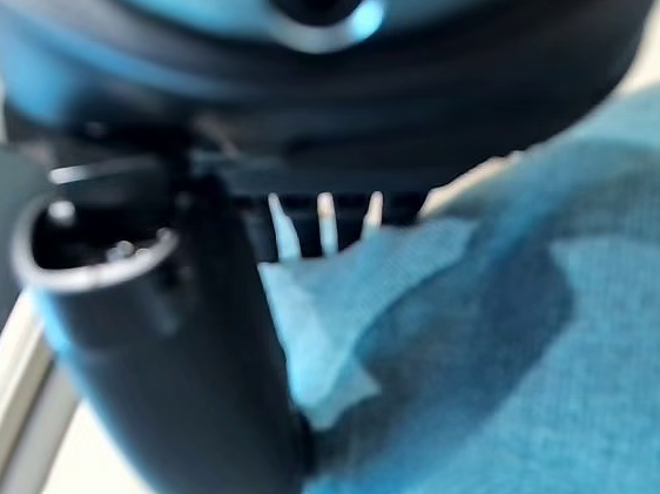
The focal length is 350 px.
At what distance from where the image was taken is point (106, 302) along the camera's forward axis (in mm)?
49

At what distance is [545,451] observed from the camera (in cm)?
7.4

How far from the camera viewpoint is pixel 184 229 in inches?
2.06

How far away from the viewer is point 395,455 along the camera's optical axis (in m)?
0.084

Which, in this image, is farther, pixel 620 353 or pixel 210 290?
pixel 620 353

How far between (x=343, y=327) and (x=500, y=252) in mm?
51

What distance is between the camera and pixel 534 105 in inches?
2.13

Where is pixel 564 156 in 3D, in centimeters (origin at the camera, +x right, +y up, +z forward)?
(7.4, 2.8, 11.0)

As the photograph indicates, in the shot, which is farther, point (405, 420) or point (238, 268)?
point (405, 420)

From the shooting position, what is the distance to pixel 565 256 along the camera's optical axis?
0.305ft

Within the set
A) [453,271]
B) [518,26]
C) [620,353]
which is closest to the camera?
[518,26]

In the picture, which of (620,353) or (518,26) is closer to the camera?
(518,26)

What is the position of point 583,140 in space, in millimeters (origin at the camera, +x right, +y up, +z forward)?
(80, 34, 110)

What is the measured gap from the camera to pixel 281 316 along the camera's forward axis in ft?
0.363

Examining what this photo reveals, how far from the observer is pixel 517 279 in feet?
0.316

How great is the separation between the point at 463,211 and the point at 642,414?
65 millimetres

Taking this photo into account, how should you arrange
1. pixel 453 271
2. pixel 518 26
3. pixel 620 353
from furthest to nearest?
pixel 453 271, pixel 620 353, pixel 518 26

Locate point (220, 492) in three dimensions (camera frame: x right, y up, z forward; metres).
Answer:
(-0.022, -0.049, 0.069)

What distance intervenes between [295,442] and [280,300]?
0.046 meters

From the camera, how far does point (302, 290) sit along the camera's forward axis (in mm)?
112

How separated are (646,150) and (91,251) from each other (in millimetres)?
139

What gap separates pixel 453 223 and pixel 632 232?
0.044 metres

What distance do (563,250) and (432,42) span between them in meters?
0.075
